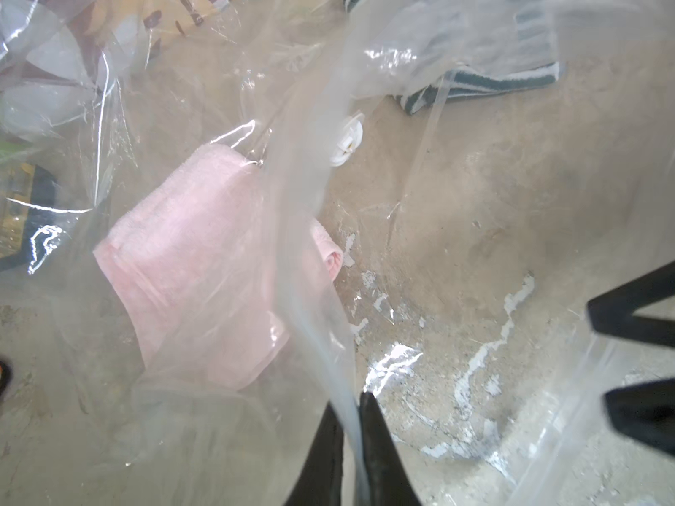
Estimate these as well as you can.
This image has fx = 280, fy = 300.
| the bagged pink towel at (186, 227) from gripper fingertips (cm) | 23.9 |
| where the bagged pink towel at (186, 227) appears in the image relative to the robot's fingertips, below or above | above |
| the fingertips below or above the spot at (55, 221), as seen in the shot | below |
